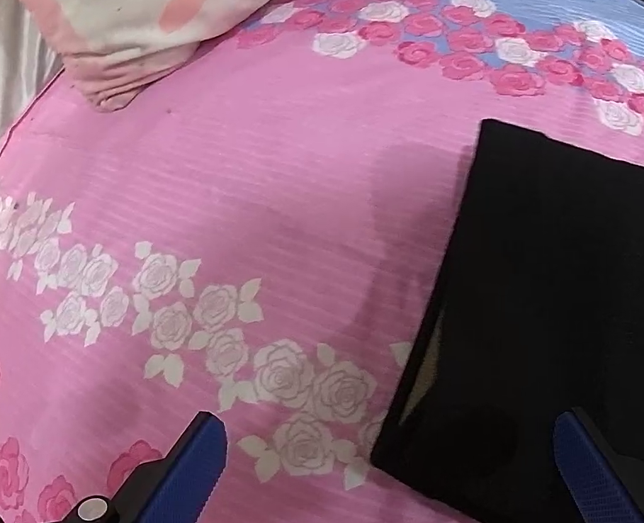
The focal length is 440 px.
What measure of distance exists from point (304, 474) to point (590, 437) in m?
0.107

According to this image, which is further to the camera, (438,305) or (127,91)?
(127,91)

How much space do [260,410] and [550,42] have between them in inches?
12.25

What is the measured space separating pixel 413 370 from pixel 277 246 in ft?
0.283

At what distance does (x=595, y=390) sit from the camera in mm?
127

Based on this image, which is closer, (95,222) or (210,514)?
(210,514)

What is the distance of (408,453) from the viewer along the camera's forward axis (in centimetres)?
13.9

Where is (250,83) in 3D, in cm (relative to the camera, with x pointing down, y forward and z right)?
(-11.9, 27.5, -5.1)

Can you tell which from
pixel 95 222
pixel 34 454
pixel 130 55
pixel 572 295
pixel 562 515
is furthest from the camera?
pixel 130 55

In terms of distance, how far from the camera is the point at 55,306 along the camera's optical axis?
0.213 m

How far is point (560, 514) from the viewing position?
116 millimetres

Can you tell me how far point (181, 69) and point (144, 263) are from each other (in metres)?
0.177

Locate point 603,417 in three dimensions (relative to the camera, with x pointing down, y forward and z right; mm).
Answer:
(54, 123, 98)

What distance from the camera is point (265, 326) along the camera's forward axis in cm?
18.6

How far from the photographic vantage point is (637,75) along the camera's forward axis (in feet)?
0.788

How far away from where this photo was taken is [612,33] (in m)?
0.267

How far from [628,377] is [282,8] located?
35.9 cm

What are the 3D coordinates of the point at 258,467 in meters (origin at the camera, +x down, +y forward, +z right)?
(0.079, 0.157, -0.027)

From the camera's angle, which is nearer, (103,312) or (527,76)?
(103,312)

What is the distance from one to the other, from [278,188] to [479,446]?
0.512ft

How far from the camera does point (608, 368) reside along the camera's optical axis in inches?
5.07

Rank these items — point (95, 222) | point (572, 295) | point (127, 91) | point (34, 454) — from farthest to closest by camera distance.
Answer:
point (127, 91) → point (95, 222) → point (34, 454) → point (572, 295)

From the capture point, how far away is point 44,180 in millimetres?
275
